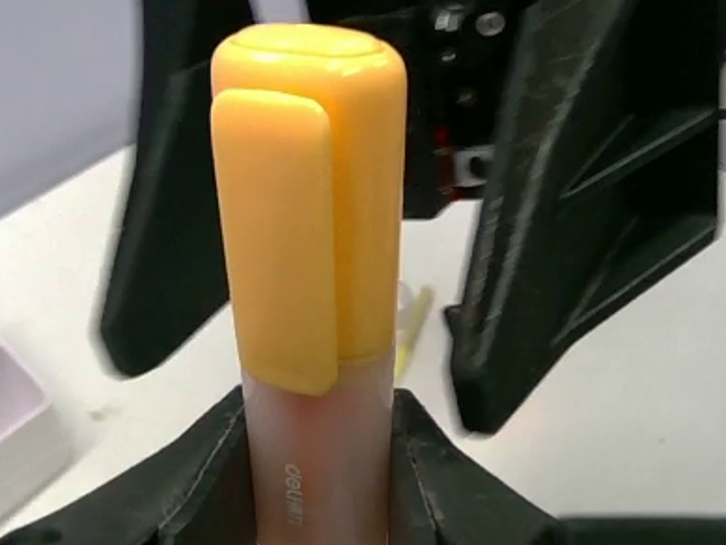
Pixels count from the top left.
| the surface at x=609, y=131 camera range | 12 cm |
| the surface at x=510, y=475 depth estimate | 52 cm |
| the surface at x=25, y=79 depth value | 70 cm |
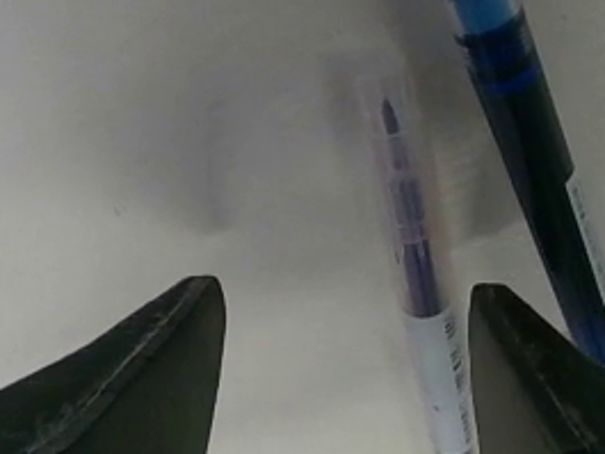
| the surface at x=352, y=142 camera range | 14 cm |
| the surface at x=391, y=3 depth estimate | 12 cm |
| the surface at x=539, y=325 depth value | 12 cm |
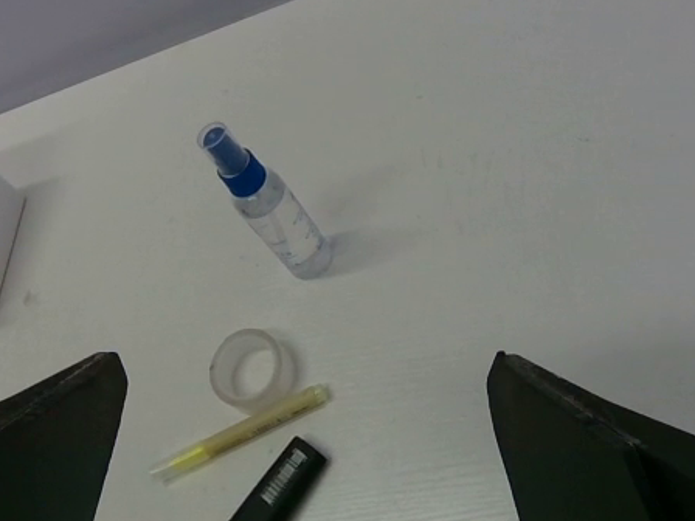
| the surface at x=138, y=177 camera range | 52 cm |
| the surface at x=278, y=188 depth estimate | 34 cm |
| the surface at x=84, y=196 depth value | 53 cm |
